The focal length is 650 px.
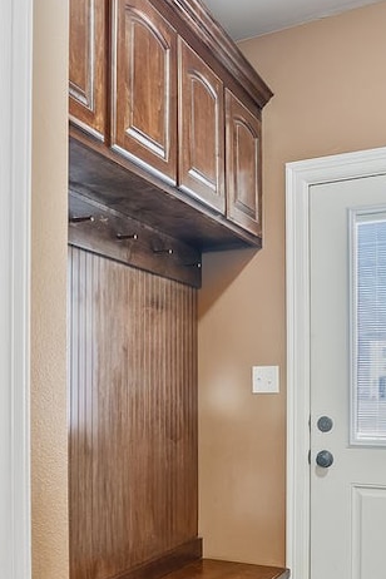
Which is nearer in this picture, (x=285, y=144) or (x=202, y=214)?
(x=202, y=214)

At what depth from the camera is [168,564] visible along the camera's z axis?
251 centimetres

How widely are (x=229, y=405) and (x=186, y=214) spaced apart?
89cm

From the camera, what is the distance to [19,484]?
999mm

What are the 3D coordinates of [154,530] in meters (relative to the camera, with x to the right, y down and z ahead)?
(-0.15, 0.95, 2.46)

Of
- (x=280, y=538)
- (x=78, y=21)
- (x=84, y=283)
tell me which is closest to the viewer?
(x=78, y=21)

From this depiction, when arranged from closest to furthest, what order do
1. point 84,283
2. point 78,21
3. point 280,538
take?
1. point 78,21
2. point 84,283
3. point 280,538

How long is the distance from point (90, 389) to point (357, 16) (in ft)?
6.06

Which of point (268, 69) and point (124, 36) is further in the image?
point (268, 69)

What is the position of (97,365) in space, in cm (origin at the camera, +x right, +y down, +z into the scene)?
(-33, 26, 223)

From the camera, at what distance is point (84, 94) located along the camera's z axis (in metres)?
1.74

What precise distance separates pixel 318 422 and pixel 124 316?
35.8 inches

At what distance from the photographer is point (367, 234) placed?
2.66 m

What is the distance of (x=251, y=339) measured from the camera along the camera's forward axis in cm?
282

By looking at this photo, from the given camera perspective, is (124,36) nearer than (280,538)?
Yes

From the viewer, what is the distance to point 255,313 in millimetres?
2835

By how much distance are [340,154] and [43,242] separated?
1.87 meters

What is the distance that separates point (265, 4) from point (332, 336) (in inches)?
53.0

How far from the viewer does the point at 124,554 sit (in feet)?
7.39

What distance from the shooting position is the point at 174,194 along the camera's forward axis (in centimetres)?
218

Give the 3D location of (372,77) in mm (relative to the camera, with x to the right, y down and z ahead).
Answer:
(710, -820, 2777)

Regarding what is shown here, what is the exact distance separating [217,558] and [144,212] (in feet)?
4.96

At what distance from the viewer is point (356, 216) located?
2.69 metres
